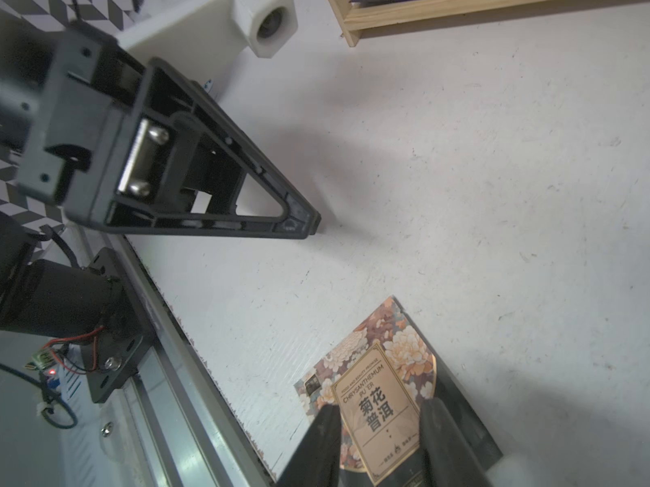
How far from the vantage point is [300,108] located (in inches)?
10.87

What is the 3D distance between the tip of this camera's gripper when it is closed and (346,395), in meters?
0.061

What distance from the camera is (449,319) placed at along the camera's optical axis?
0.135m

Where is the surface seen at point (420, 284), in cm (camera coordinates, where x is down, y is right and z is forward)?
(2.2, 5.6, 15.0)

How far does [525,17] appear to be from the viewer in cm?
18.2

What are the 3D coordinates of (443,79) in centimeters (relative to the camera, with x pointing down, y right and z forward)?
(-11.5, 9.0, 19.8)

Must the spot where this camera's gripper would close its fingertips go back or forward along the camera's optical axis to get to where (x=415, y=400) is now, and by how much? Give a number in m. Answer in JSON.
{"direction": "forward", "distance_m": 0.037}

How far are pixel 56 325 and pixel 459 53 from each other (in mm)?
399

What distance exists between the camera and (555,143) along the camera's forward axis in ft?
0.459

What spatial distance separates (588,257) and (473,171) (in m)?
0.073

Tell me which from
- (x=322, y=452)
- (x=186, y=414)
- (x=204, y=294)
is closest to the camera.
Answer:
(x=322, y=452)

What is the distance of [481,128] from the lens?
16.7 centimetres

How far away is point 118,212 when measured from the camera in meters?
0.131

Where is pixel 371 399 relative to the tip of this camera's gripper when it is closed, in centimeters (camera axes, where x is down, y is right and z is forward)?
(2.4, 1.3, 4.8)

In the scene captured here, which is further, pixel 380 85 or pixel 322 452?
pixel 380 85

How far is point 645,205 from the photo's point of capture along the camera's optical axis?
10.9 cm

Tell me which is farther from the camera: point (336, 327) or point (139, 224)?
point (336, 327)

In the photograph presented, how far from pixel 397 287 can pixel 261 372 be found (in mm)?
106

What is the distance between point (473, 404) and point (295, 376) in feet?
0.335

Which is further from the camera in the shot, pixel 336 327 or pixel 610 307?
pixel 336 327

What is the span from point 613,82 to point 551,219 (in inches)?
3.40

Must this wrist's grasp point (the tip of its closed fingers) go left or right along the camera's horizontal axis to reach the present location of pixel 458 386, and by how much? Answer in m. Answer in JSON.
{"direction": "right", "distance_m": 0.052}

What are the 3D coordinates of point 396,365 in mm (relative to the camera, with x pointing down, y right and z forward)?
(61, 39, 140)

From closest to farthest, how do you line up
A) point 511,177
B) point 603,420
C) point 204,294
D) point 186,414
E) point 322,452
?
point 322,452 < point 603,420 < point 511,177 < point 186,414 < point 204,294

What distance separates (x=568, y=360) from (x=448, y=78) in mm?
187

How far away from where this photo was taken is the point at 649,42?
13.4cm

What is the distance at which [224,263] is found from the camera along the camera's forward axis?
9.81 inches
